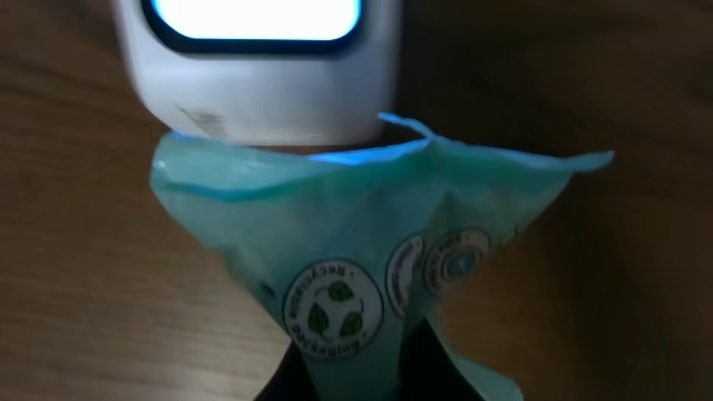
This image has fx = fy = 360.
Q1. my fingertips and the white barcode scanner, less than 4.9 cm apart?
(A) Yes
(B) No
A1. B

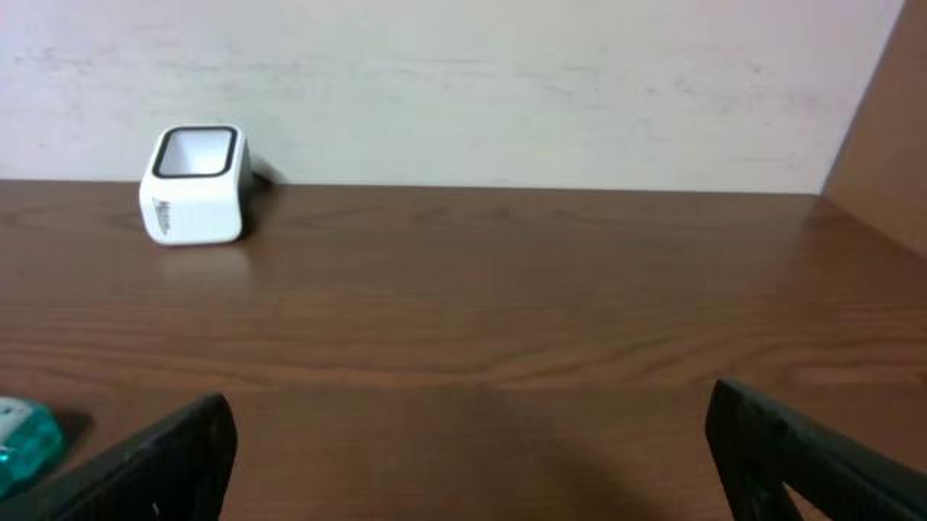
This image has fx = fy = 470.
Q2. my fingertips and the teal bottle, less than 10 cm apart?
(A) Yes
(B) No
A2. B

